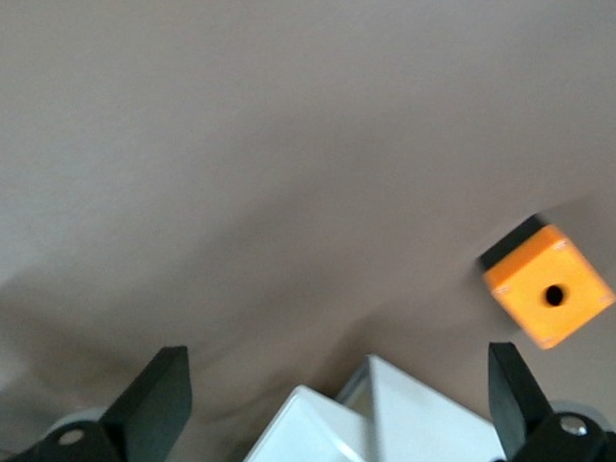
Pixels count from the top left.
Grasp planning: width of the orange box?
0.096 m
From where this photo was taken, how far away is the orange box?
0.418 m
